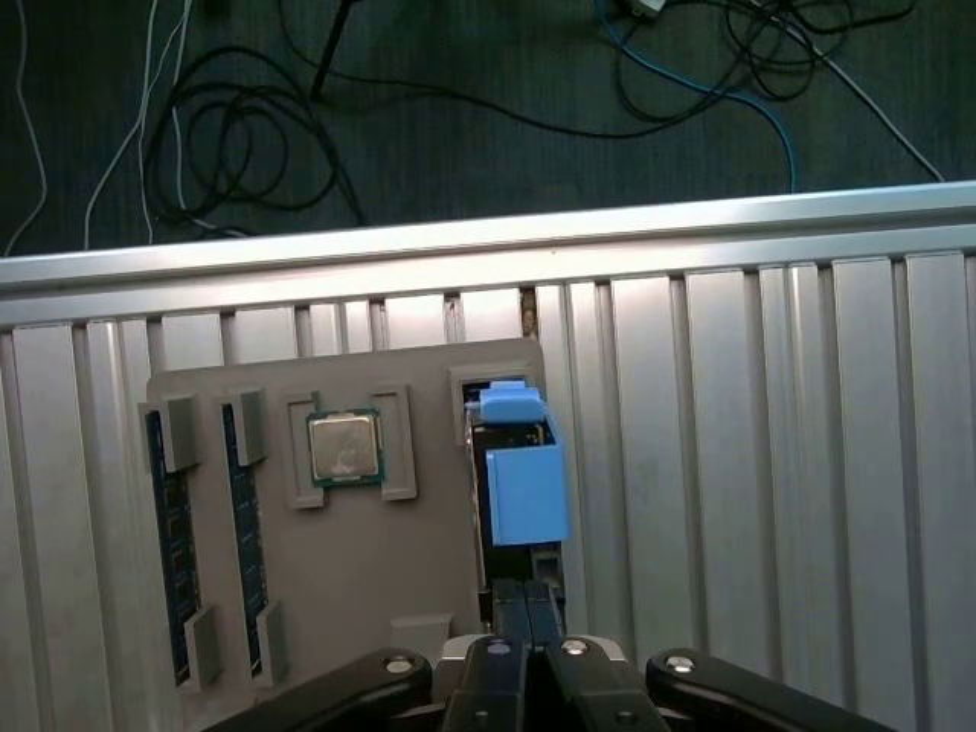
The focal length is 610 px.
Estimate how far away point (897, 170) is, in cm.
116.4
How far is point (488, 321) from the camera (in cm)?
32.1
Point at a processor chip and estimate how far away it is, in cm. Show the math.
Location: (343, 438)
Opposite edges: (342, 413), (349, 484)
Apparent span = √((349 - 342)² + (484 - 413)²) = 71 px
Real span ≈ 3.6 cm
Distance = focal length · real span / apparent span = 610 · 3.6 / 71 = 30.9 cm
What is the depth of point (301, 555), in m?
0.315
